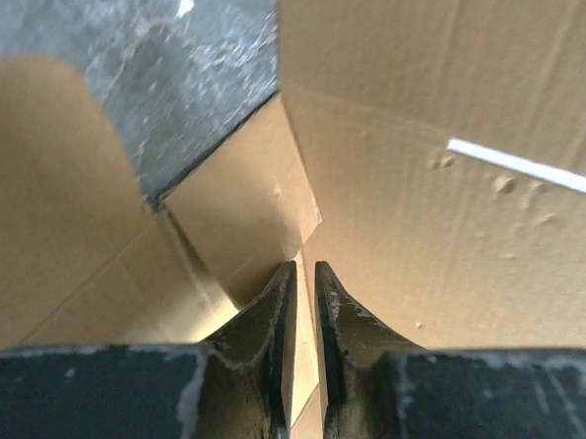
what depth is pixel x=500, y=218 at
(Unit: centimetres) Answer in JSON.
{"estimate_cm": 10.8}
Is the camera closer to pixel x=234, y=107 than to pixel x=285, y=141? Answer in JSON.
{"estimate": true}
So how far away from us is pixel x=486, y=252 in this picture (centimetres)? Answer in JSON.
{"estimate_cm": 11.7}
camera to pixel x=89, y=335 distance pls
(Unit: centimetres) Answer in JSON.
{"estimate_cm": 9.2}
Looking at this photo, what's the depth of pixel x=211, y=272 (centimetres)? Answer in JSON.
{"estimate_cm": 12.4}
depth from camera for pixel x=489, y=134
(Unit: centimetres) Answer in JSON.
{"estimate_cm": 9.7}
